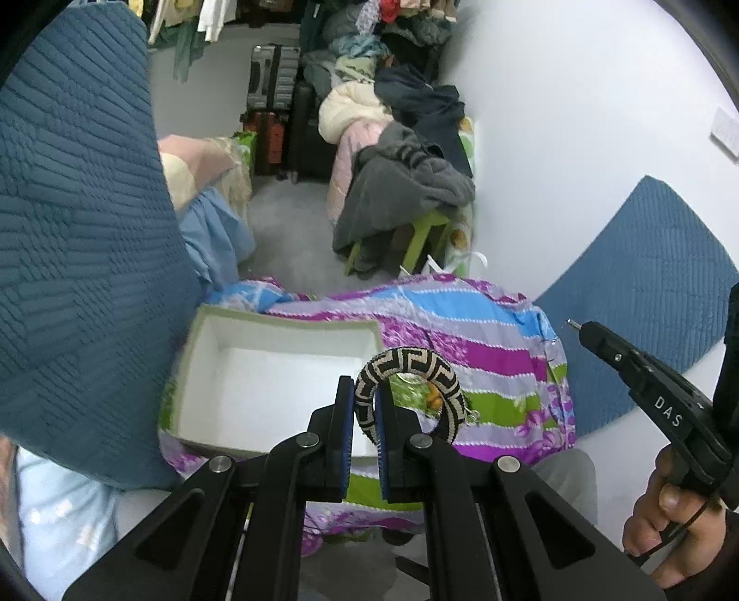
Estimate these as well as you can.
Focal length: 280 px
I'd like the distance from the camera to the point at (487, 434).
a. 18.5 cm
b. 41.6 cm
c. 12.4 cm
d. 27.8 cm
b.
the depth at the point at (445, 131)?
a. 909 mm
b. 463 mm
a.
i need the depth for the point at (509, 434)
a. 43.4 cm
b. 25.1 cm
a.
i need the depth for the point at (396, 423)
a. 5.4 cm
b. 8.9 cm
b.
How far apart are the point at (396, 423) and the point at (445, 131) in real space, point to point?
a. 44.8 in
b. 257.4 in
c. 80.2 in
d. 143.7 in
a.
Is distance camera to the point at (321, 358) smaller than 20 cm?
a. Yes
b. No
b.
